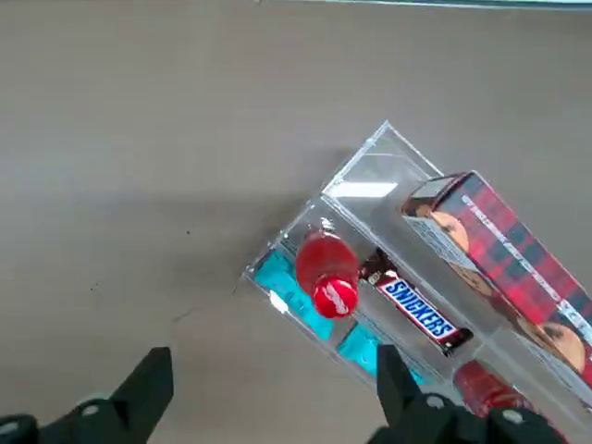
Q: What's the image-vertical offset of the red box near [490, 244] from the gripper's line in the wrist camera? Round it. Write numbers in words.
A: Up: three centimetres
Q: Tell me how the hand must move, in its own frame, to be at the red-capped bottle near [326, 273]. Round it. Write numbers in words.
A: Right: three centimetres, then up: two centimetres, then forward: seven centimetres
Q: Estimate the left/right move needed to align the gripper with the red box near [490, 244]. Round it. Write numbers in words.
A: Right: fourteen centimetres
